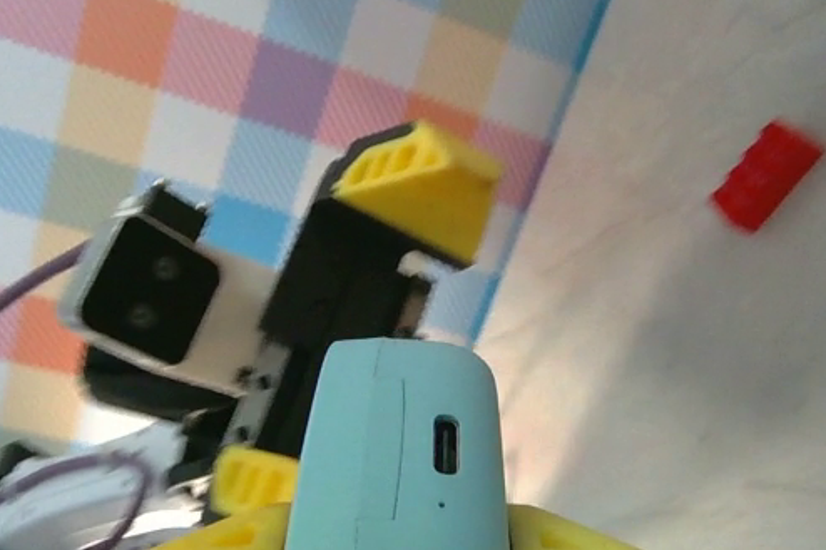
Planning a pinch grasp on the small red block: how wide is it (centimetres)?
About 3.6 centimetres, judging by the image.
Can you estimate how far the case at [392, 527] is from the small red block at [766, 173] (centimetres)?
41.0 centimetres or so.
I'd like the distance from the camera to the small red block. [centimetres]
Maybe 39.6 centimetres.
